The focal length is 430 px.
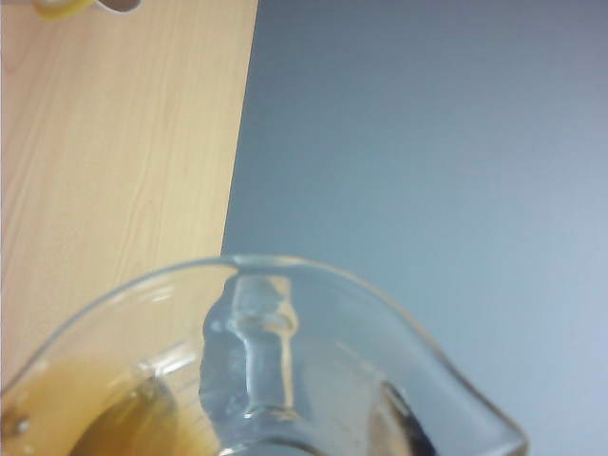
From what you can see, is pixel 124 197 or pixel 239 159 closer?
pixel 124 197

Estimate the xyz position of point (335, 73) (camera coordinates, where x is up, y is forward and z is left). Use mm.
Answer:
(244, 691, -42)

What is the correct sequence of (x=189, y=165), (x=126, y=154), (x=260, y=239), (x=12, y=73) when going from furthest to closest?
1. (x=260, y=239)
2. (x=189, y=165)
3. (x=126, y=154)
4. (x=12, y=73)

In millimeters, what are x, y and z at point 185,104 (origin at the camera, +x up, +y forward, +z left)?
(146, 518, 148)

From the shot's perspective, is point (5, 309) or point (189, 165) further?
point (189, 165)

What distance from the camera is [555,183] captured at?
1.977 feet

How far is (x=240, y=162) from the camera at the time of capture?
2.254 ft

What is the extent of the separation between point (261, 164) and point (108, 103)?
0.308 meters

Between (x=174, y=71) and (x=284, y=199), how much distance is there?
245 millimetres

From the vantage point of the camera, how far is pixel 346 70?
689 mm

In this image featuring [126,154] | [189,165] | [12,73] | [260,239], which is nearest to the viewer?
[12,73]

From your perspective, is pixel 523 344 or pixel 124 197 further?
pixel 523 344

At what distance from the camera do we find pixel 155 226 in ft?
1.556

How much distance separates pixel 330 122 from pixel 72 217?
420 millimetres

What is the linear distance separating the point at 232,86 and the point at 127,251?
32.1 cm

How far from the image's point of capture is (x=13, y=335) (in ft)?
1.016

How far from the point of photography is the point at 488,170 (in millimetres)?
620

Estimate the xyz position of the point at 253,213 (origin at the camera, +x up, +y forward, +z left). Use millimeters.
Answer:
(21, 665, 87)

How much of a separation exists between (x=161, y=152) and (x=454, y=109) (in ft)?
1.393

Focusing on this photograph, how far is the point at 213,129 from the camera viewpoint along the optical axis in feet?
1.943

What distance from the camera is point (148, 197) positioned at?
0.459 meters

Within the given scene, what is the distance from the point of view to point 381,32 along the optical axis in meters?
0.693

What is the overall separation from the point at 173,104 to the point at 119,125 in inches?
3.95
